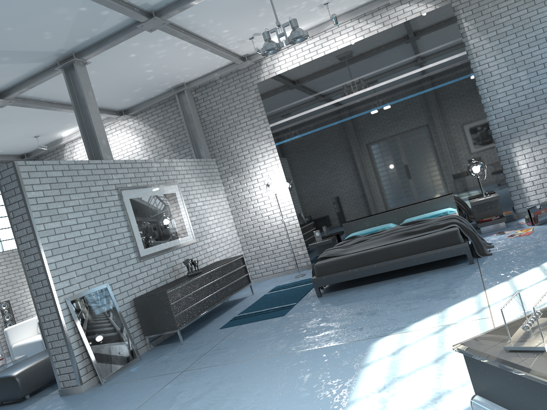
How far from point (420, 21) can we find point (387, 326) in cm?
537

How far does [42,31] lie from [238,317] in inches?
166

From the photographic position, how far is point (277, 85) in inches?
330

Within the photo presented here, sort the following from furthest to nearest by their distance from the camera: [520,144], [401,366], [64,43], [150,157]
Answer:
1. [150,157]
2. [520,144]
3. [64,43]
4. [401,366]

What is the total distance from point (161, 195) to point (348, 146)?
3214 millimetres

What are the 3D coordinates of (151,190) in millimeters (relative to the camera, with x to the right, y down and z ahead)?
(-1783, -207, 6919)

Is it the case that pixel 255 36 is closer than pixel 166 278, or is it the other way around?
pixel 166 278

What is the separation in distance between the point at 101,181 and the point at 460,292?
4.40m

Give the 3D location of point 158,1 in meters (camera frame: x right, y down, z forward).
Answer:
(-1.37, -2.42, 5.63)

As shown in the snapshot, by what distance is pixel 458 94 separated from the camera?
7.37 metres

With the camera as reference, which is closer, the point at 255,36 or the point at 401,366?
the point at 401,366

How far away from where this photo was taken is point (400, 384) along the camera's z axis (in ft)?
9.43

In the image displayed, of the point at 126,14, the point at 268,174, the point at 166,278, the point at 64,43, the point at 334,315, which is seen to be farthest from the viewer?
the point at 268,174

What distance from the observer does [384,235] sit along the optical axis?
6.27 m

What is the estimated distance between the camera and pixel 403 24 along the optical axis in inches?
297

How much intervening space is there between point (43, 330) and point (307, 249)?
15.3 ft

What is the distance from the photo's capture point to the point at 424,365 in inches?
120

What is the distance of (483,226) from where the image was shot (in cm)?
696

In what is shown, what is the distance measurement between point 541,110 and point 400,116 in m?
2.06

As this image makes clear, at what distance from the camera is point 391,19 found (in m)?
7.74

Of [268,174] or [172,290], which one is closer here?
[172,290]

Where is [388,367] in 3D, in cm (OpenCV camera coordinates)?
(77, 109, 320)

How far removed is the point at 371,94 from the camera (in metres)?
7.82
